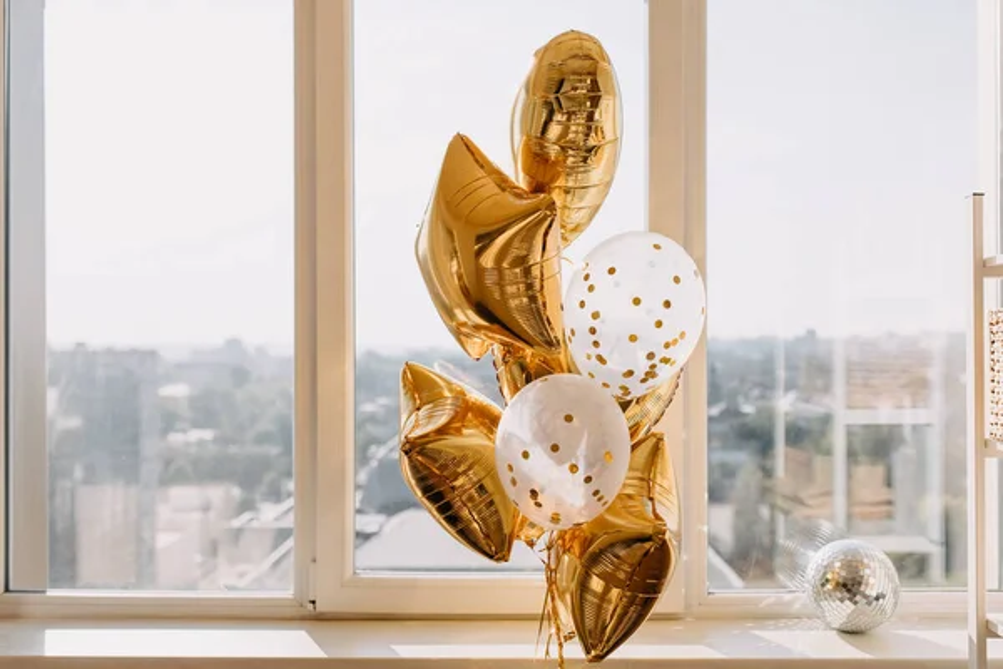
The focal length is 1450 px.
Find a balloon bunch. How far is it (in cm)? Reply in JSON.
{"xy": [552, 358], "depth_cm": 283.2}
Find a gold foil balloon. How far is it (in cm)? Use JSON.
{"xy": [492, 256], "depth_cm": 268.7}
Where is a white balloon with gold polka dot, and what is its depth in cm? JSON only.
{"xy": [634, 311], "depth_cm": 269.7}
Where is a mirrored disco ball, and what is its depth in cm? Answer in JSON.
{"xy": [851, 586], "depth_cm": 320.9}
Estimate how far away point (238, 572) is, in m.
3.470
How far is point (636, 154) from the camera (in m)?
3.415
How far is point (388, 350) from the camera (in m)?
3.441
